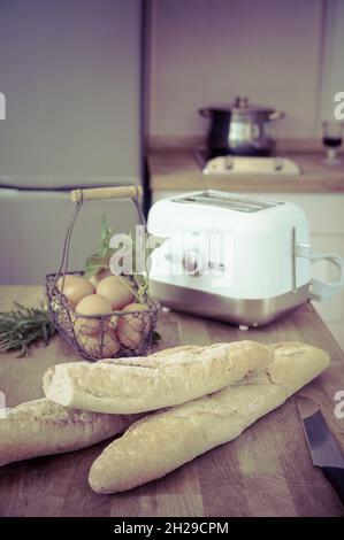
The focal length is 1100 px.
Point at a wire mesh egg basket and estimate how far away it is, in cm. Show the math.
Pixel: (109, 325)
Edge pixels: (84, 190), (109, 357)
Span in pixels = sqrt((109 - 84)**2 + (357 - 190)**2) = 169 px
Actual span ~ 24.2 cm
Distance = focal length * actual span / span in pixels = 1100 * 24.2 / 169 = 157.5 cm
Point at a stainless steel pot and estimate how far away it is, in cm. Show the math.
Pixel: (242, 129)
Edge pixels: (209, 128), (272, 131)
Span in pixels = sqrt((272 - 209)**2 + (131 - 128)**2) = 63 px
Actual span ~ 16.7 cm
Distance = focal length * actual span / span in pixels = 1100 * 16.7 / 63 = 291.6 cm
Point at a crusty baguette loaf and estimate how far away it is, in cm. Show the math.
Pixel: (204, 421)
Edge pixels: (91, 485), (326, 354)
Span in pixels = sqrt((326 - 91)**2 + (485 - 354)**2) = 269 px
Actual span ~ 33.2 cm
Distance = focal length * actual span / span in pixels = 1100 * 33.2 / 269 = 135.8 cm
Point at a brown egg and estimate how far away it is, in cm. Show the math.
Pixel: (134, 326)
Edge pixels: (129, 347), (138, 303)
Span in pixels = sqrt((138 - 129)**2 + (347 - 303)**2) = 45 px
Actual span ~ 6.4 cm
Distance = focal length * actual span / span in pixels = 1100 * 6.4 / 45 = 156.4 cm
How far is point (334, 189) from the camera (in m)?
2.716
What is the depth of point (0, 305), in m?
1.828
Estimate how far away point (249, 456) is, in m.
1.367
